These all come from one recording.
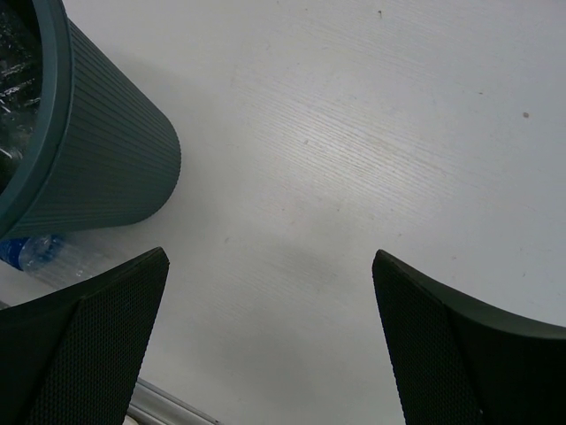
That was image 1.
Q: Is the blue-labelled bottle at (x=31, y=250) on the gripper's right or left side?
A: The answer is left.
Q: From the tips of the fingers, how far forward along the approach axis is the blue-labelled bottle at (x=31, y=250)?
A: Looks like 136 mm.
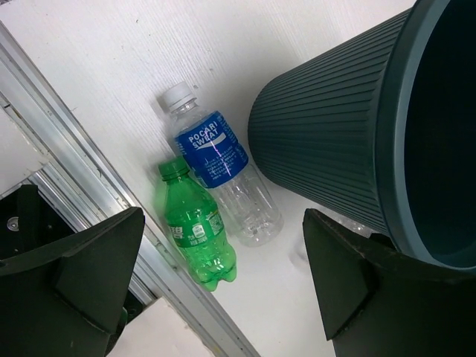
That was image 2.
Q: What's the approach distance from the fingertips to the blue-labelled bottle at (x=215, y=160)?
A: About 134 mm.
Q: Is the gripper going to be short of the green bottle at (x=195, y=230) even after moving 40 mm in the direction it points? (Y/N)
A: Y
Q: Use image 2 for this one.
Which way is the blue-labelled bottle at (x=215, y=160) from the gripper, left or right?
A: Confirmed: left.
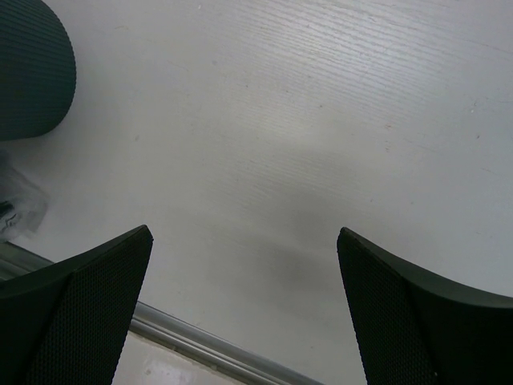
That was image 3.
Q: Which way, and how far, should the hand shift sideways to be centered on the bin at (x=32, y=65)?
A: Something like 210 mm left.
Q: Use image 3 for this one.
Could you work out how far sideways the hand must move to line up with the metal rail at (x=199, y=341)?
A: About 66 mm left.
